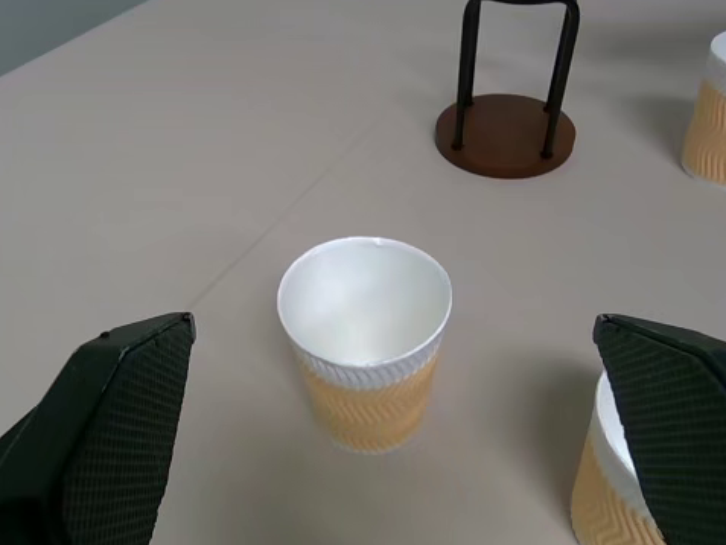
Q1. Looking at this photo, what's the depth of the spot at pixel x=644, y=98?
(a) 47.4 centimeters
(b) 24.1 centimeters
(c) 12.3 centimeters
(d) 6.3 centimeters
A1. (a) 47.4 centimeters

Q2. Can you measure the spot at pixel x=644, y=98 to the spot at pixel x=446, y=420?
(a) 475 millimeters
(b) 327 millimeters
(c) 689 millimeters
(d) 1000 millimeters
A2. (b) 327 millimeters

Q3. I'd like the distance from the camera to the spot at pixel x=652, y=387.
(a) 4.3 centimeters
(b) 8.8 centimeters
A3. (b) 8.8 centimeters

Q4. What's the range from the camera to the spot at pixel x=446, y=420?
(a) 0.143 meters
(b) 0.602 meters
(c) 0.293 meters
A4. (c) 0.293 meters

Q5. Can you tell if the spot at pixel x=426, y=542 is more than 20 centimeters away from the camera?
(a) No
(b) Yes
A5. (b) Yes

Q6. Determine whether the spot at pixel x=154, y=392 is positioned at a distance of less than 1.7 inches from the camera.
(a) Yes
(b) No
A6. (b) No

